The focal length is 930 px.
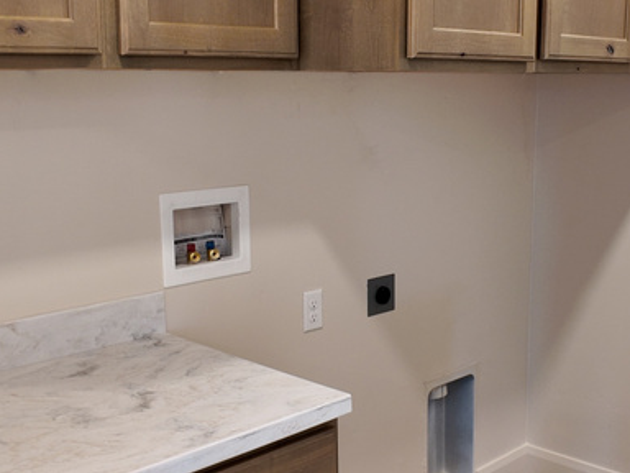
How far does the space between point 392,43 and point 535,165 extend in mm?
1440

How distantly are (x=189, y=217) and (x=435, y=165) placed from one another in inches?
35.2

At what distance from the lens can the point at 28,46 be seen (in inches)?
63.0

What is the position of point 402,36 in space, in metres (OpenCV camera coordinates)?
(0.18, -0.41, 1.91)

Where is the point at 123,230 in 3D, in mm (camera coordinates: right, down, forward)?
(-418, -12, 2119)

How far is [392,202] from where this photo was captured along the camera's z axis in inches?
107

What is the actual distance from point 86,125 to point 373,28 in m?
0.64

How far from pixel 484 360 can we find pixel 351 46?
5.07 feet

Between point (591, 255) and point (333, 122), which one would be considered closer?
point (333, 122)

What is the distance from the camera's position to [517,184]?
3.15m

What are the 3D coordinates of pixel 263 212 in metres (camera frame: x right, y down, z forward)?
(-0.13, -0.06, 2.39)

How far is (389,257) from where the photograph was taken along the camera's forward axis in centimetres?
273

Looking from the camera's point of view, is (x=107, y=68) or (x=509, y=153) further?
(x=509, y=153)

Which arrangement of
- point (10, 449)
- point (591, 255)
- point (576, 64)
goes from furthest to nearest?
point (591, 255) > point (576, 64) > point (10, 449)

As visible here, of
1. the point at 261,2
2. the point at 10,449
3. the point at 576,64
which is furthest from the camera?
the point at 576,64

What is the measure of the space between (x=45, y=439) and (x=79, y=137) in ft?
2.28

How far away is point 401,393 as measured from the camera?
2.85 m

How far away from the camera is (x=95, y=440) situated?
1.59 meters

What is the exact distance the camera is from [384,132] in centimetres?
266

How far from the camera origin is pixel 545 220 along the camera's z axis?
320 centimetres

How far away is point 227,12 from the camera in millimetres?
1852

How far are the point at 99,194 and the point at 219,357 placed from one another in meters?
0.44

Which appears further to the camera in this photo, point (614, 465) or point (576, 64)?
point (614, 465)
